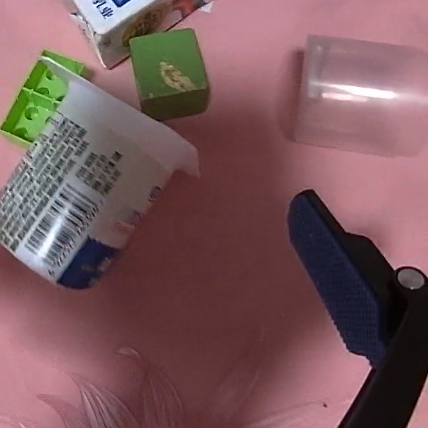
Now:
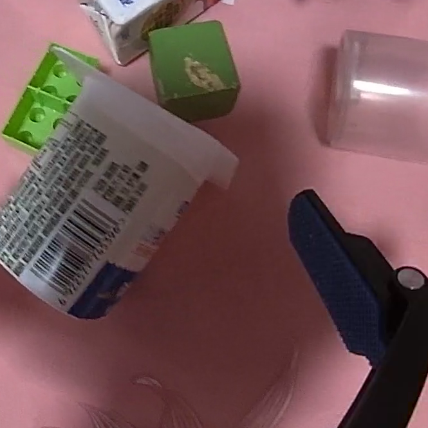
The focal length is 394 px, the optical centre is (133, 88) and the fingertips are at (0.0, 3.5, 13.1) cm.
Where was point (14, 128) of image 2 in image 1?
[11, 125]
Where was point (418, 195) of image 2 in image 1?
[382, 186]
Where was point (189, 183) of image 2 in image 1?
[160, 171]
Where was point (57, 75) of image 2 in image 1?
[49, 78]
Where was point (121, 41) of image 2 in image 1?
[104, 48]
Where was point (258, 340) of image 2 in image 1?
[228, 316]
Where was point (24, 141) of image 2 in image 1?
[20, 136]
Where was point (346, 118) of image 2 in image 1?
[308, 115]
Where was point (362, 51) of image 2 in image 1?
[324, 54]
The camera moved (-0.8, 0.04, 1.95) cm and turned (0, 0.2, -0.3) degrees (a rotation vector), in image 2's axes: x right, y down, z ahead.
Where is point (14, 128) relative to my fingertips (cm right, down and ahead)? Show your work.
In image 1: (11, 125)
Lens distortion: small
Without the rotation = (11, 125) rotated by (0, -0.2, 0.3) degrees = (9, 124)
Disparity in x = 9 - 14 = -5 px, too small to triangulate
Depth by eye ≈ 13.9 cm
Right of the camera ≈ -4.4 cm
Down from the camera ≈ 1.4 cm
From the fingertips = (right, down, depth) - fingertips = (-4.4, 1.4, 13.9) - (0.0, 3.5, 13.1) = (-4.4, -2.1, 0.8) cm
Between the fingers? maybe
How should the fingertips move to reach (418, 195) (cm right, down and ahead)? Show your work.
In image 1: (382, 186)
Lens distortion: too large to triangulate
Depth by eye ≈ 12.7 cm
Right of the camera ≈ 11.7 cm
Down from the camera ≈ 4.4 cm
From the fingertips = (right, down, depth) - fingertips = (11.7, 4.4, 12.7) - (0.0, 3.5, 13.1) = (11.7, 0.9, -0.4) cm
Between the fingers? no
